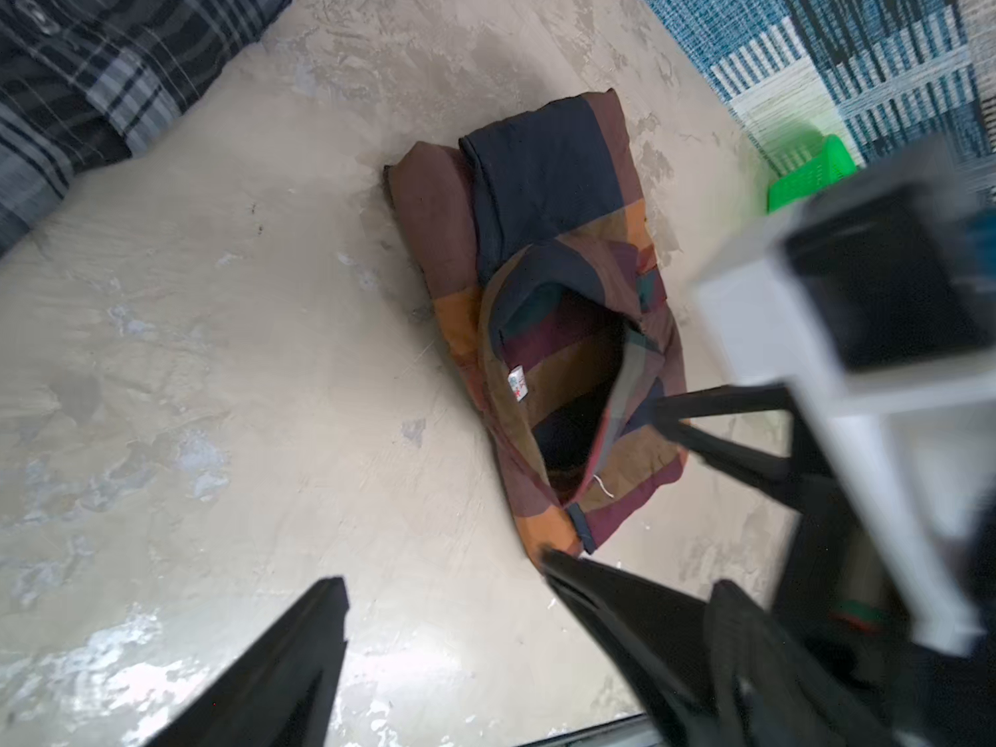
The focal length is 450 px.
the grey-black-white plaid shirt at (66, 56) vertical displacement from TCP boresight, wrist camera = 0.104m up
the grey-black-white plaid shirt horizontal side vs hand = left
fingertip plane to the grey-black-white plaid shirt = 0.136m
